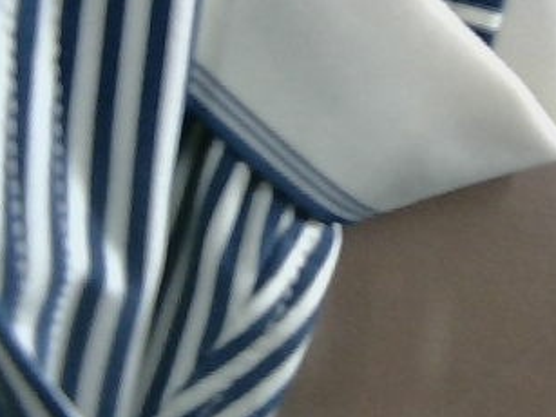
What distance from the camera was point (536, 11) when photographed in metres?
0.135

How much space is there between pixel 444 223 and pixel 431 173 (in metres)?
0.018

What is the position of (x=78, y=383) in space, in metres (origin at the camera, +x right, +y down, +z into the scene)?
(-0.031, 0.027, 0.137)

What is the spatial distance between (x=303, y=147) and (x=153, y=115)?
0.023m

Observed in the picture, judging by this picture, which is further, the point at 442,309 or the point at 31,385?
the point at 442,309

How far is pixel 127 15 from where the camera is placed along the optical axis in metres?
0.125

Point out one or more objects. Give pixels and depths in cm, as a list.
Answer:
- collar (372, 49): 12.9 cm

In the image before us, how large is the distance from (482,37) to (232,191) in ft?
0.159

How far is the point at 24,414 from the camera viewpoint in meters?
0.132

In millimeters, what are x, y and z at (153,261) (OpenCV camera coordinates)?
(-19, 8, 135)

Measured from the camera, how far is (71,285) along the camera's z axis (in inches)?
5.20

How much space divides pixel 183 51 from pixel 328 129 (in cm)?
2.5

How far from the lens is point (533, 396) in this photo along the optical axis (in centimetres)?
16.1

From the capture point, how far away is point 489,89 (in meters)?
0.131

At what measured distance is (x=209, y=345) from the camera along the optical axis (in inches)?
5.38

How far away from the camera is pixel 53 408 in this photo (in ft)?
0.430

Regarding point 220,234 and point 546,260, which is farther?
point 546,260
